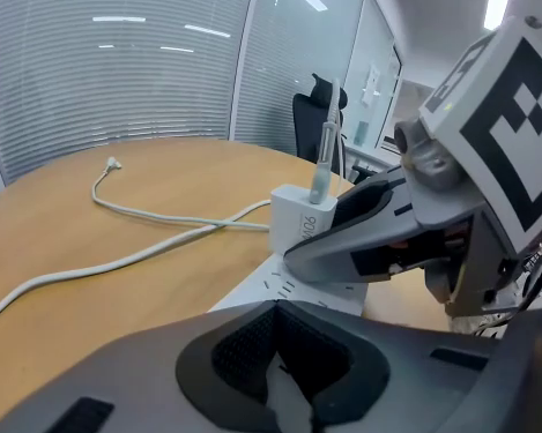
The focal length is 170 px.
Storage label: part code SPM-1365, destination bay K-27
(1) Report the depth value at the strip at 254,288. [millimetres] Tell me briefly.
Solution: It's roughly 124 millimeters from the lens.
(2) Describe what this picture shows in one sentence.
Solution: A robot gripper holds a white charger with a cable plugged into it over a white power strip on a wooden table, in a room with glass walls and blinds.
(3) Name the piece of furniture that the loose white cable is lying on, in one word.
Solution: Table
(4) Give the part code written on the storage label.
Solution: SPM-1365
(5) Depth to the charger at 299,228, please. [millimetres] Tell me briefly.
Solution: Depth: 130 millimeters.
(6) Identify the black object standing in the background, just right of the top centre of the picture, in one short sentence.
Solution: It is a black office chair with a headrest.
